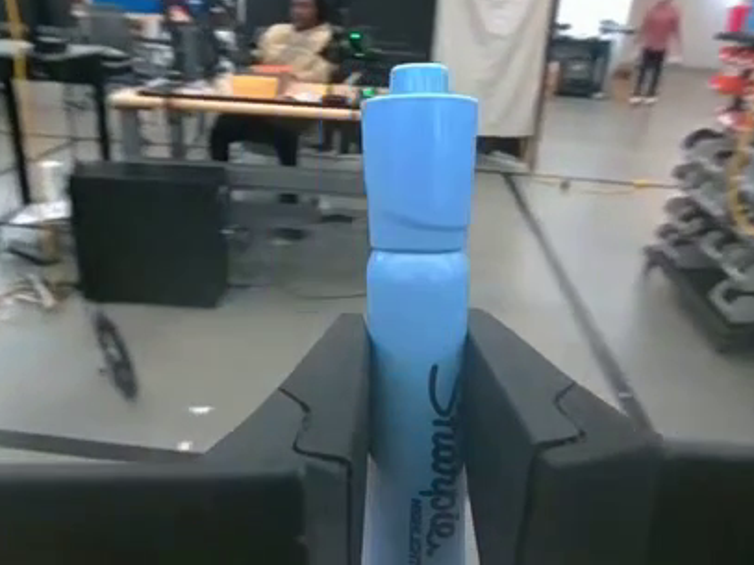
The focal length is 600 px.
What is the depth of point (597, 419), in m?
0.067
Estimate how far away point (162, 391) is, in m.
2.023
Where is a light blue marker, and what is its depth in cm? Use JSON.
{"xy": [419, 251], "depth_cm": 9.2}
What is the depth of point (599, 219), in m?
3.882
